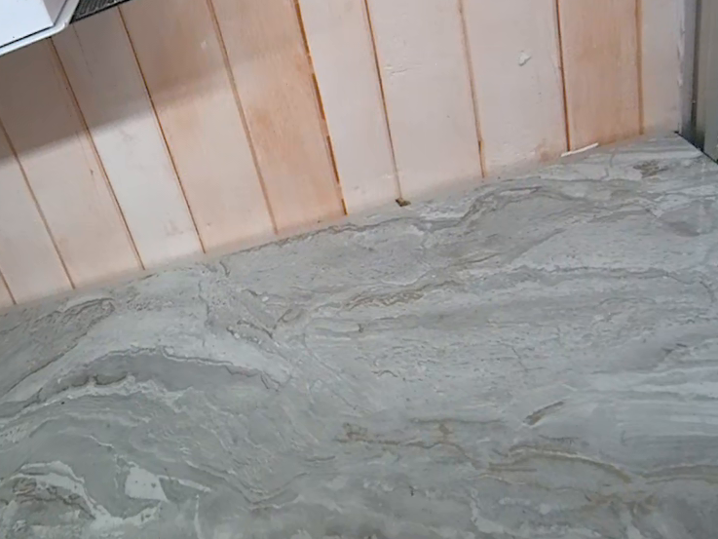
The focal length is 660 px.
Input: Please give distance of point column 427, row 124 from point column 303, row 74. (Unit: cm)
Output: That's roughly 11.1 centimetres.
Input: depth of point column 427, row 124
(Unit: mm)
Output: About 579 millimetres from the camera.
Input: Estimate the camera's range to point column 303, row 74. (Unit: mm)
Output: About 537 millimetres from the camera.
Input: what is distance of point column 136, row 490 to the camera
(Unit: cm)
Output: Maybe 40.8 centimetres.
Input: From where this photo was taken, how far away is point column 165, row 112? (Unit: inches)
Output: About 20.9 inches from the camera.
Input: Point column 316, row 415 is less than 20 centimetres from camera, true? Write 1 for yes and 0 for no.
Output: 0
